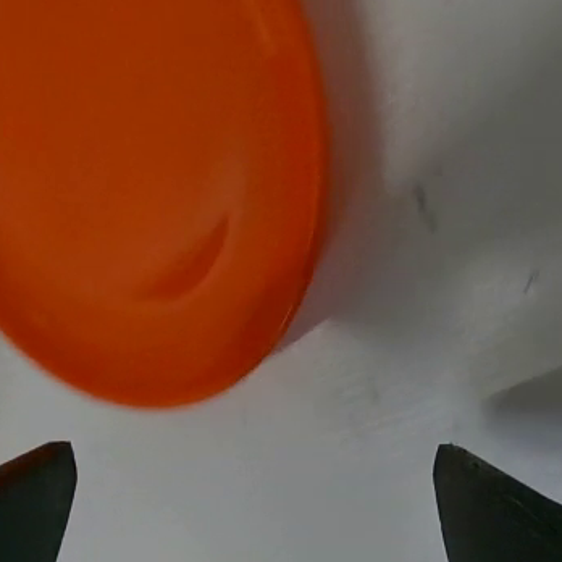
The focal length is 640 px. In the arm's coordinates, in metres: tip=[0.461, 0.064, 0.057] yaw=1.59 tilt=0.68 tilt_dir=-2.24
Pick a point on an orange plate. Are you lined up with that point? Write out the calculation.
Orange plate: at (117, 189)
Where the gripper would land if it went straight down: (327, 396)
Offset right in the picture ≈ -0.066 m
Offset up in the picture ≈ 0.051 m
Picture right, in the arm's axes = (cos(yaw), sin(yaw)) = (cos(1.59), sin(1.59)) = (-0.019, 1.000)
Picture up, in the arm's axes = (-sin(yaw), cos(yaw)) = (-1.000, -0.019)
Move = offset right × picture right + offset up × picture up = -0.066 × (-0.019, 1.000) + 0.051 × (-1.000, -0.019) = (-0.050, -0.067) m
Target = tip + move = (0.461, 0.064) + (-0.050, -0.067) = (0.411, -0.003) m
Distance to move = √((-0.050)² + (-0.067)²) = 0.084 m
Lined up (within 0.02 m)? 0.084 ≥ 0.02, so no
